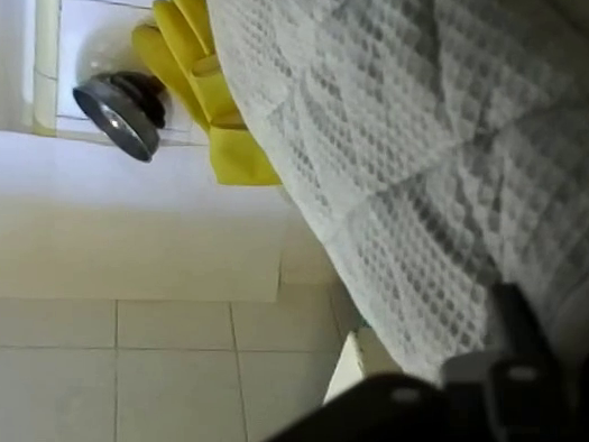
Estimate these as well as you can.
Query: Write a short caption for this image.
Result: A close-up of textured grey fabric beside a yellow glove and a metal object in a tiled room.
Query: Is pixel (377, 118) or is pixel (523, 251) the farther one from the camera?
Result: Pixel (377, 118)
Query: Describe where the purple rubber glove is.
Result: The rubber glove is yellow, not purple, and it lies near the top of the picture beside the pale quilted fabric.
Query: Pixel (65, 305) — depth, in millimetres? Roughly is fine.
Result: 786 mm
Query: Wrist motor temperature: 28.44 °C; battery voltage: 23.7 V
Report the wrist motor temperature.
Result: The wrist motor temperature is 28.44 °C.
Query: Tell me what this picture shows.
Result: A pale grey quilted fabric item fills much of the view, with a yellow rubber glove and a shiny round metal object beside it, pale tiles below, and dark gripper parts at the bottom edge.
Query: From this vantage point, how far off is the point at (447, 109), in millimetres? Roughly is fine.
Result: 169 mm
